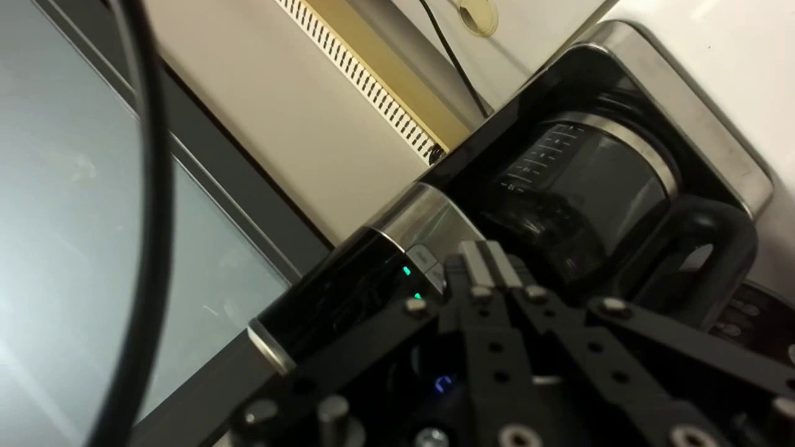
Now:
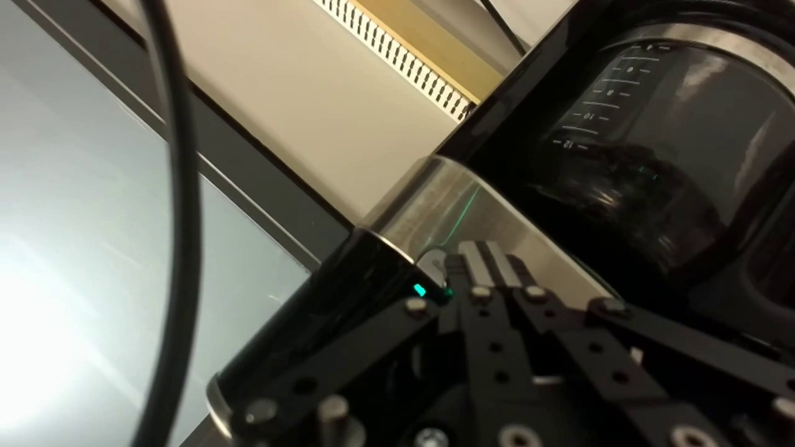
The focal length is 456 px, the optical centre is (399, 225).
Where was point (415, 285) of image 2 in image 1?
[402, 268]
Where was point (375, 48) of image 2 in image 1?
[353, 80]
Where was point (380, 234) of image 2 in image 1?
[381, 231]
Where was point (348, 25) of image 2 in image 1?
[332, 56]
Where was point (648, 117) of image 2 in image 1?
[566, 175]
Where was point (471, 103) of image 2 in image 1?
[436, 144]
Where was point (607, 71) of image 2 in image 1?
[542, 139]
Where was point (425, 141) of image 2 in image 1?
[389, 169]
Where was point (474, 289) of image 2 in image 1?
on the gripper
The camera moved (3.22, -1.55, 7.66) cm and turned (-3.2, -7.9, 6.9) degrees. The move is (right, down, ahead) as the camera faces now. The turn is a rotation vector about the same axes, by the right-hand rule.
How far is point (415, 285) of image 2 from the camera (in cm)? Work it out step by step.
Match in image 1: (402, 268)
Lens distortion: small
Without the rotation = (402, 268) rotated by (3.2, 7.9, -6.9) degrees = (469, 238)
Shift in x = 469 - 415 = 54 px
Pixels from centre = 469 - 399 = 70 px
Depth = (focal length * move right - pixels from centre * move ahead) / shift = (456 * 3.22 - 70 * 7.66) / 54 = (1468.32 - 536.2) / 54 = 932.12 / 54 = 17.3 cm
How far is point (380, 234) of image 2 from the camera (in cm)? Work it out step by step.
Match in image 1: (381, 231)
Lens distortion: small
Without the rotation = (381, 231) rotated by (3.2, 7.9, -6.9) degrees = (443, 204)
Shift in x = 443 - 380 = 63 px
Pixels from centre = 443 - 399 = 44 px
Depth = (focal length * move right - pixels from centre * move ahead) / shift = (456 * 3.22 - 44 * 7.66) / 63 = (1468.32 - 337.04) / 63 = 1131.28 / 63 = 18.0 cm
